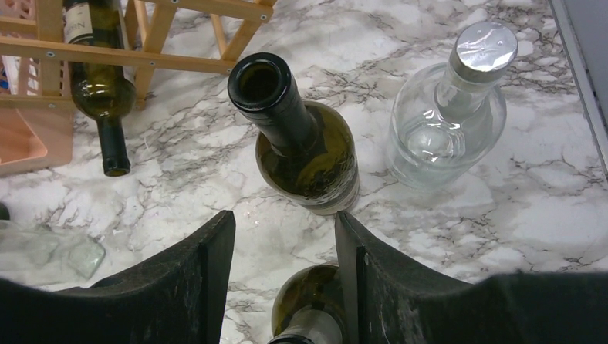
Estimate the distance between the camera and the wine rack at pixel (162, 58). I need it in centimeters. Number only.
41.8

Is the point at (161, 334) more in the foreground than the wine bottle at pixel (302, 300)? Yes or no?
yes

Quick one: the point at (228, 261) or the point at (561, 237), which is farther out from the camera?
point at (561, 237)

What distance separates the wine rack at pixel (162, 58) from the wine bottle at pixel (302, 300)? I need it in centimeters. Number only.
35.5

